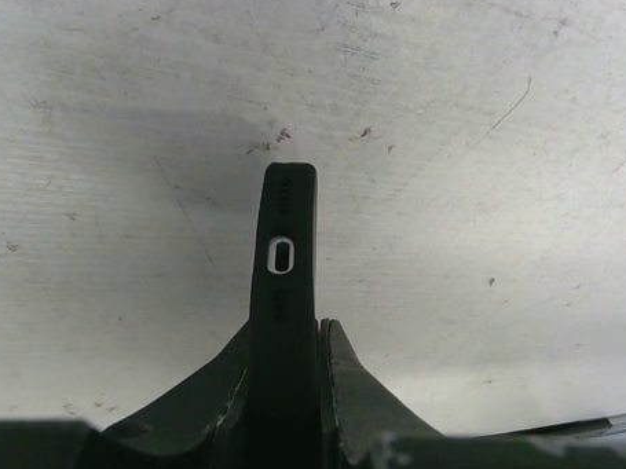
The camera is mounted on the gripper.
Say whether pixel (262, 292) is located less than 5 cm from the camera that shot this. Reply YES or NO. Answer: NO
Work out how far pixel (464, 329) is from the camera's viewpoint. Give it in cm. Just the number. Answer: 26.9
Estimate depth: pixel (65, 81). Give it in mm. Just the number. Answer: 115
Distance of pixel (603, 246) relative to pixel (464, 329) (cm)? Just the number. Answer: 7.4
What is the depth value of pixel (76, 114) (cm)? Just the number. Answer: 12.2
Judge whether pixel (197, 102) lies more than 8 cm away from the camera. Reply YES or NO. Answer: YES
